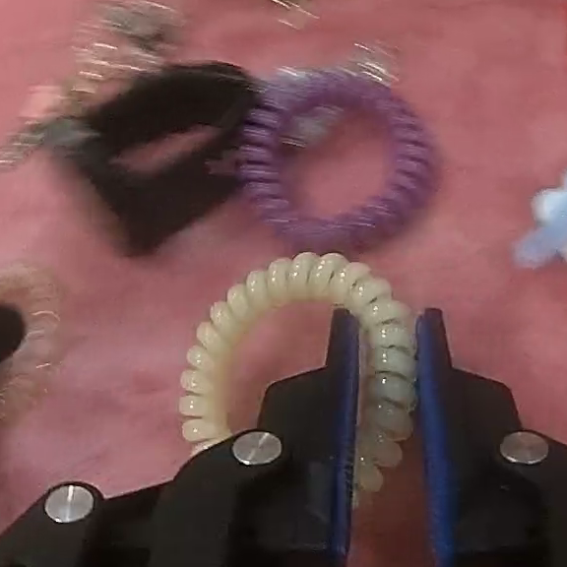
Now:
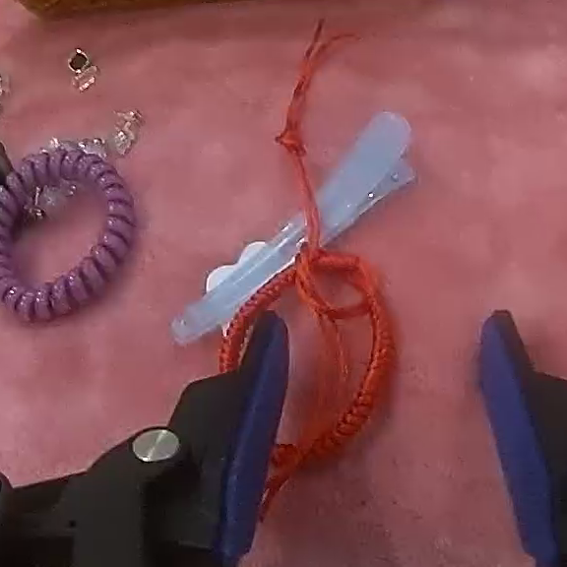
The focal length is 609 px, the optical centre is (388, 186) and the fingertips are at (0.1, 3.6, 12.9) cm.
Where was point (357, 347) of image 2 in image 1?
out of view
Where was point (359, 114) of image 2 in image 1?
out of view
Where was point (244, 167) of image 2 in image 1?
[531, 98]
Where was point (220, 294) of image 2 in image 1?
[558, 218]
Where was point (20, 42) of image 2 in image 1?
out of view
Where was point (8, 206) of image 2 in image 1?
[274, 132]
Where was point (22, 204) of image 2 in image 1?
[279, 132]
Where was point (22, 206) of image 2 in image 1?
[279, 134]
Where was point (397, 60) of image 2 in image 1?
out of view
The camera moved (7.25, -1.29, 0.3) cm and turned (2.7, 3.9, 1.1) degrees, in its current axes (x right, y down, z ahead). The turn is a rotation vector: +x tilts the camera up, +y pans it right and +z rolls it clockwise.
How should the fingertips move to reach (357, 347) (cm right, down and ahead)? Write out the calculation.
In image 1: out of view, so can't triangulate
Estimated depth ≈ 12.7 cm
Right of the camera ≈ -0.7 cm
Down from the camera ≈ 3.5 cm
From the fingertips = (right, down, depth) - fingertips = (-0.7, 3.5, 12.7) - (0.1, 3.6, 12.9) = (-0.8, -0.1, -0.2) cm
If I closed now, would that point be between the fingertips? yes
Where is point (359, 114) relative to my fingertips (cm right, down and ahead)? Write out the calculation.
In image 1: out of view, so can't triangulate
Estimated depth ≈ 17.6 cm
Right of the camera = (x - centre x) × depth / focal length = (359 - 388) × 17.6 / 609 = -0.8 cm
Down from the camera = (y - centre y) × depth / focal length = (114 - 186) × 17.6 / 609 = -2.1 cm
From the fingertips = (right, down, depth) - fingertips = (-0.8, -2.1, 17.6) - (0.1, 3.6, 12.9) = (-0.9, -5.7, 4.7) cm
If I closed now, would that point be between the fingertips? no
